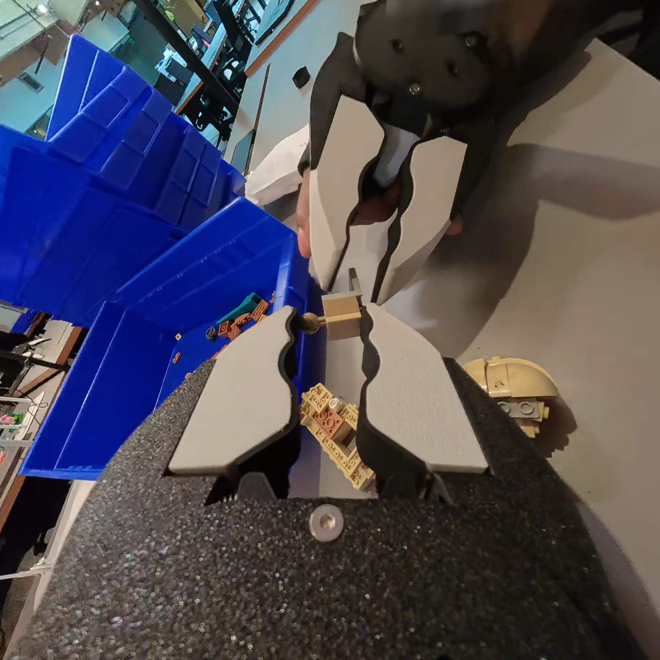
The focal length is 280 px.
By what amount is the grey bracket at (353, 282) deeper than the tan domed model at (511, 383) in cm? Round it. Answer: 2
By what amount is the surface at (5, 608) deeper than the tan plate assembly at (332, 419) in cm? Round it. Answer: 183
By what amount is the surface at (16, 439) deeper than the blue bin at (211, 255) in cm? Round it. Answer: 102
By what amount is the surface at (111, 288) deeper than the surface at (311, 182) in cm? Round it. Answer: 25
By what amount is the grey table at (577, 284) deeper than the tan brick at (341, 321) in cm? Round it. Answer: 3
Where along the depth axis is the surface at (216, 66), counting from the camera in cm? Round it. Answer: 341
Which of the surface at (158, 64) and the surface at (442, 503) is the camera farther from? Answer: surface at (158, 64)
